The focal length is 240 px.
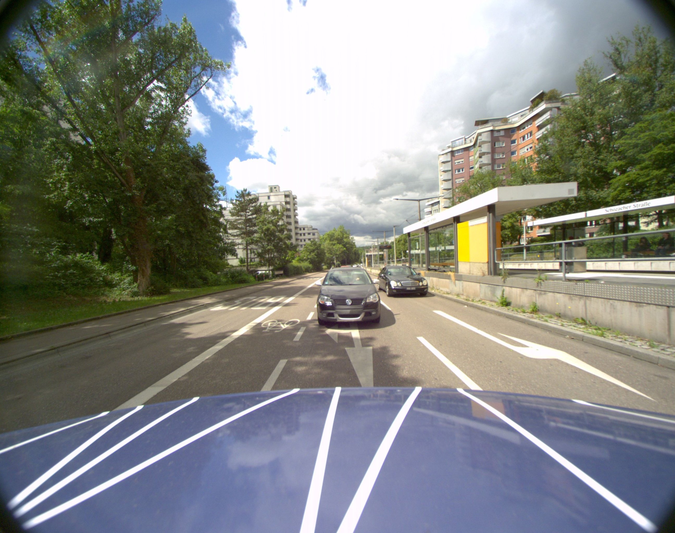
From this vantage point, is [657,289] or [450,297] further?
[450,297]

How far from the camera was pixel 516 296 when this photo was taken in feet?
21.6

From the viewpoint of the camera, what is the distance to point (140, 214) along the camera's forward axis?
12.3 metres

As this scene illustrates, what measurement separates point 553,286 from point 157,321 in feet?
35.8

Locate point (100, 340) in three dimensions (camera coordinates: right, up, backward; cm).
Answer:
(-556, -165, -552)

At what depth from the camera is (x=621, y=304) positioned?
13.4 feet

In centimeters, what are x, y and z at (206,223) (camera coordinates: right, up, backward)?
(-860, 298, -1539)

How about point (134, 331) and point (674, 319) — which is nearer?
point (674, 319)

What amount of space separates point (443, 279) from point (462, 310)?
344 centimetres

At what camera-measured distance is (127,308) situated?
9.71 m

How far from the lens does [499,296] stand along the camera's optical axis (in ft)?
23.7

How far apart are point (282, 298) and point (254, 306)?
89.7 inches

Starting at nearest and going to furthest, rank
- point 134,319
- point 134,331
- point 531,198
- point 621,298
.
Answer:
1. point 621,298
2. point 134,331
3. point 531,198
4. point 134,319

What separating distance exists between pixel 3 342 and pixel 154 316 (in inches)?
123

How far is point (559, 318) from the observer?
5302 mm

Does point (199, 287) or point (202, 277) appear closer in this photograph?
point (199, 287)

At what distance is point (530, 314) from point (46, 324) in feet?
44.0

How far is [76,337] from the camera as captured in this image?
5811 mm

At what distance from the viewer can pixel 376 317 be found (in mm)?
5990

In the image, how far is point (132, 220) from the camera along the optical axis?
38.7 ft

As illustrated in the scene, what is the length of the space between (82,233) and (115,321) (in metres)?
15.4

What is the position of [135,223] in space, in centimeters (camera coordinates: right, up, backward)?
(-1019, 225, -1184)

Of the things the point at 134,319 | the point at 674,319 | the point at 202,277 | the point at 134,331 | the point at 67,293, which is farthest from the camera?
the point at 202,277
